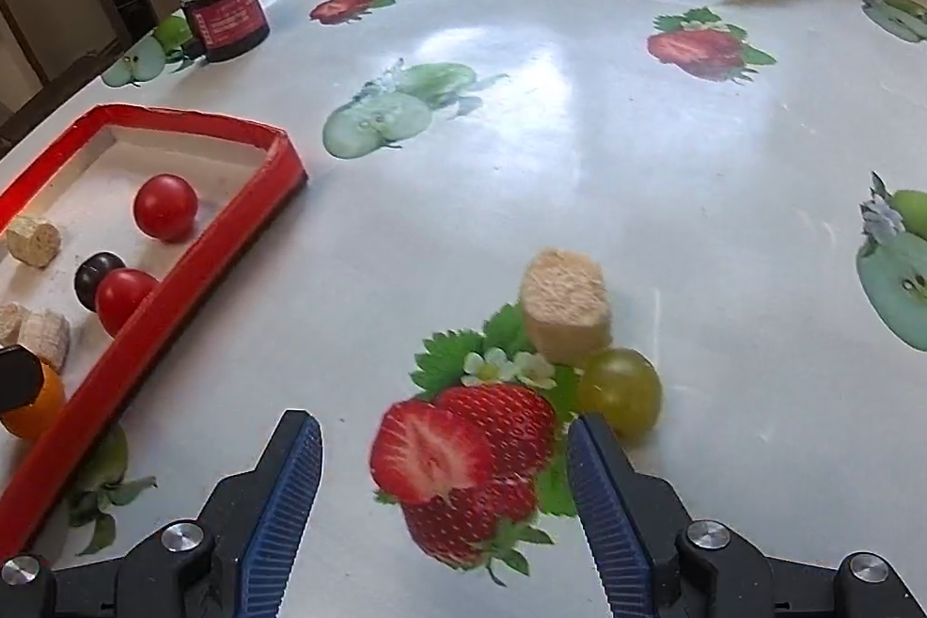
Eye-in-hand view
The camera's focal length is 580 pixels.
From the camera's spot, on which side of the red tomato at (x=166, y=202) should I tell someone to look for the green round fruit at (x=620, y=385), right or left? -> right
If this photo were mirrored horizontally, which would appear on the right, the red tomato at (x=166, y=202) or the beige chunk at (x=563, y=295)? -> the red tomato
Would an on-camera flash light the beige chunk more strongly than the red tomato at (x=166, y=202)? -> yes
